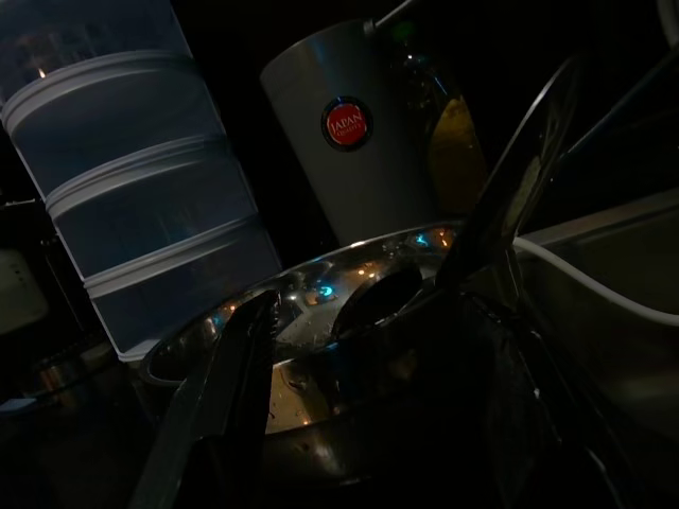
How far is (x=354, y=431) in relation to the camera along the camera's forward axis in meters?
0.134

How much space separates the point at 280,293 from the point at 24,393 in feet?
1.734

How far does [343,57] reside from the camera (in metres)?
0.389

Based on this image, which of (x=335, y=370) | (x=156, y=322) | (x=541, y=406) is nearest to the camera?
(x=541, y=406)

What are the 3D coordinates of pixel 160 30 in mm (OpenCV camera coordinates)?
(-214, -277, 506)

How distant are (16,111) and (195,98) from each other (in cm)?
18.7

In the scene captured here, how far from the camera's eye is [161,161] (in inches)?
17.39

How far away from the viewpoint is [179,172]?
475 mm

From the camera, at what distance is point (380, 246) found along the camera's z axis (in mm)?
259

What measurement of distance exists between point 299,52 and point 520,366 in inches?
15.04

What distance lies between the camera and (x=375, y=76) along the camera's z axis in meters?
0.396

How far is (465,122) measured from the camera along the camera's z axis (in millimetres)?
507

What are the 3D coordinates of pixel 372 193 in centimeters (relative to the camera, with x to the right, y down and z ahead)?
(3.5, -6.2, 41.1)

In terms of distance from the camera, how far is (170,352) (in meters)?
0.206

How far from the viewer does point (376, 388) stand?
12.8 centimetres

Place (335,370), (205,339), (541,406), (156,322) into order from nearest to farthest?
(541,406), (335,370), (205,339), (156,322)

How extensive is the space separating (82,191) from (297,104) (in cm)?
24.5

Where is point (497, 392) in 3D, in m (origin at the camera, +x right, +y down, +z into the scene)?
(0.033, 0.028, 0.086)

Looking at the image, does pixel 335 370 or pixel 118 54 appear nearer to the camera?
pixel 335 370

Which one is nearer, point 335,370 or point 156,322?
point 335,370

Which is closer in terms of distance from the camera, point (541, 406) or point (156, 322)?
point (541, 406)

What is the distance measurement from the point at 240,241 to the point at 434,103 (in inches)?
11.40
